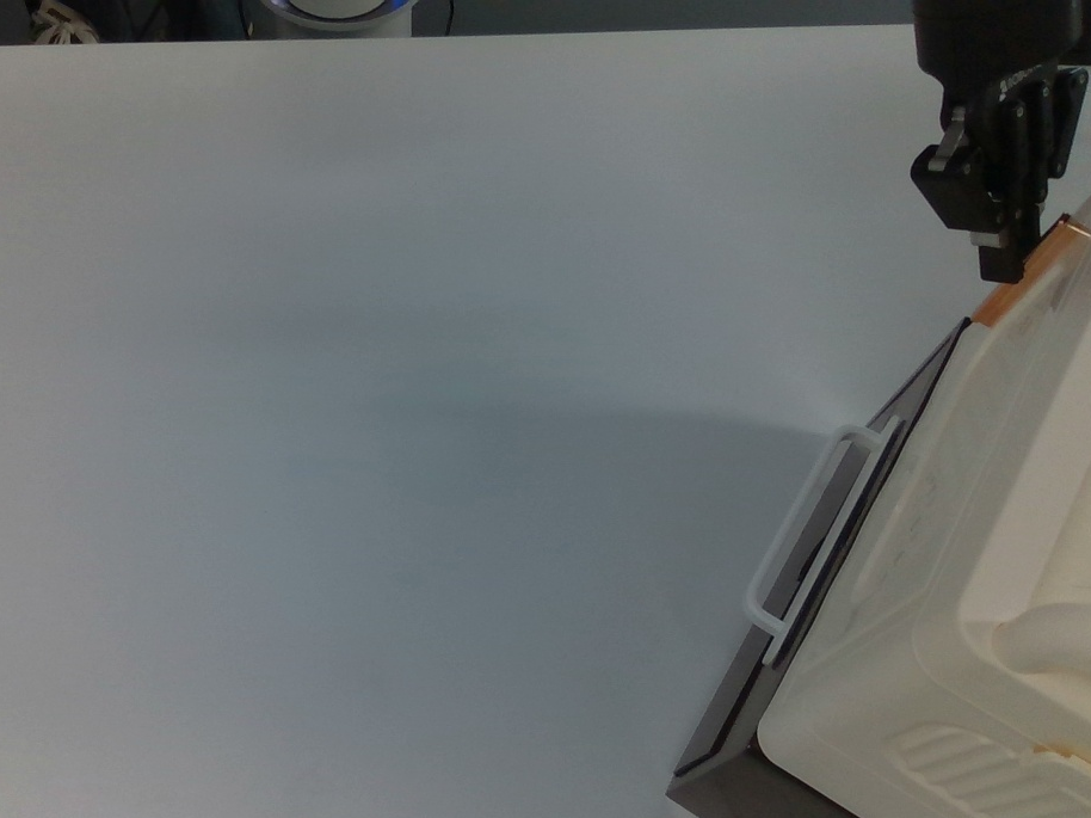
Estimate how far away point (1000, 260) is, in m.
0.587
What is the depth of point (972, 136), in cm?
54.2
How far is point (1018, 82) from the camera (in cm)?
54.6
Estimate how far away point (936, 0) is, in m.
0.522
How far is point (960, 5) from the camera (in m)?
0.513
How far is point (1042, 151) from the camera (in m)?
0.566
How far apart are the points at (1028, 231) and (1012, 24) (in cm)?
13.4
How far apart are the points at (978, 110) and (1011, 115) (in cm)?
2.3
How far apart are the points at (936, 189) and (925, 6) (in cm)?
9.0
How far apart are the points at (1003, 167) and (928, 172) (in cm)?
5.6
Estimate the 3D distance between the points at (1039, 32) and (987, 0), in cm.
3.0
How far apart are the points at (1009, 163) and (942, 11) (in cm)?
8.9
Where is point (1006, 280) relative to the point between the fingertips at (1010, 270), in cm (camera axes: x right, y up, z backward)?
-0.8, -0.7, 1.1
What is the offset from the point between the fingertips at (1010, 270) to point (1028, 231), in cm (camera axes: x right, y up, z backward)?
0.3, 2.0, 1.2
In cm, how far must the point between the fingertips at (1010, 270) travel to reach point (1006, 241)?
3.0
